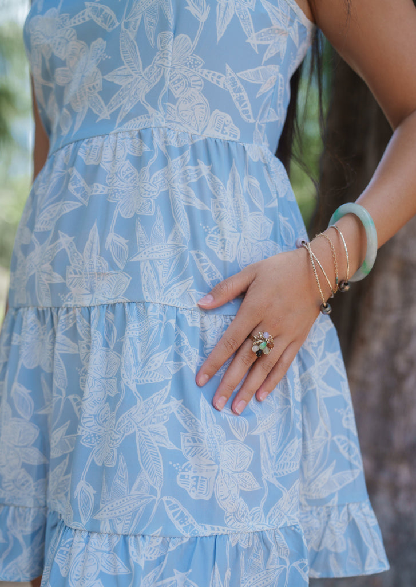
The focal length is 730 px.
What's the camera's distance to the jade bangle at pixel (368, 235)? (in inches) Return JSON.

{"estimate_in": 27.6}

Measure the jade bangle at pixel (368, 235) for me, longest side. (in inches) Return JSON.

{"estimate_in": 2.8}

